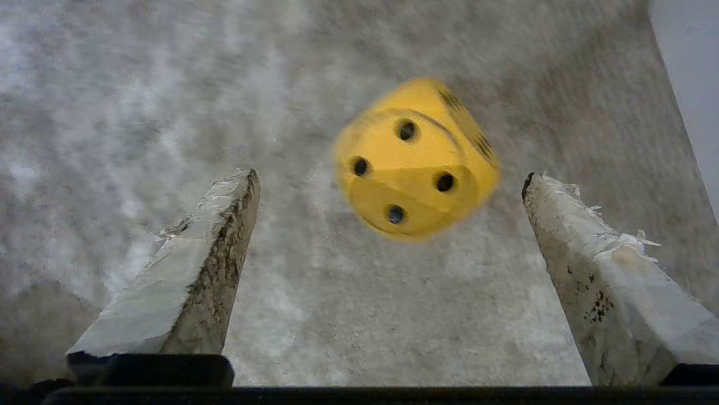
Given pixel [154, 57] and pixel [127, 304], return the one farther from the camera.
pixel [154, 57]

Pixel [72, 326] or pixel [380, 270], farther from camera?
pixel [72, 326]

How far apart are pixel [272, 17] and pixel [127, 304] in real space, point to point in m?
approximately 0.161 metres

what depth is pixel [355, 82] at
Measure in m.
approximately 0.178 metres

